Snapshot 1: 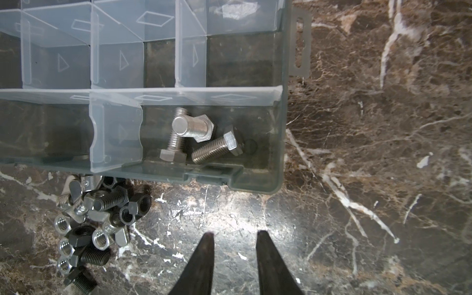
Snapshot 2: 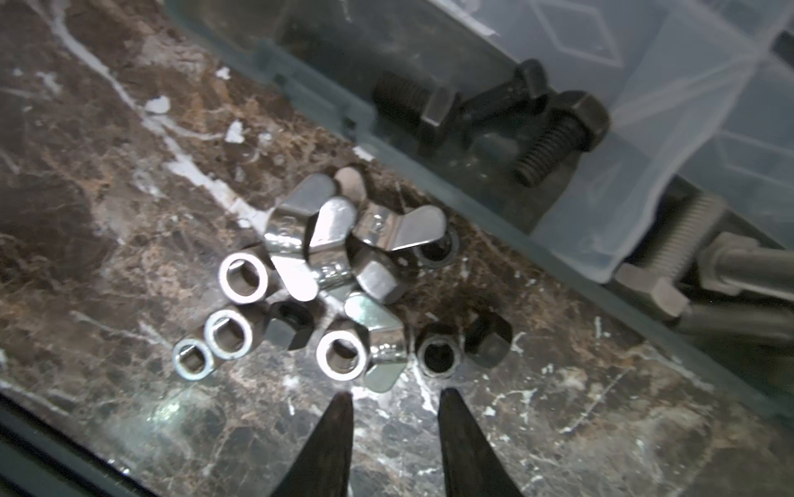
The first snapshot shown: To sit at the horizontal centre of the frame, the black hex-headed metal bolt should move right.
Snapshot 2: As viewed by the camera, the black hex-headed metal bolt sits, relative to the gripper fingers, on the right.
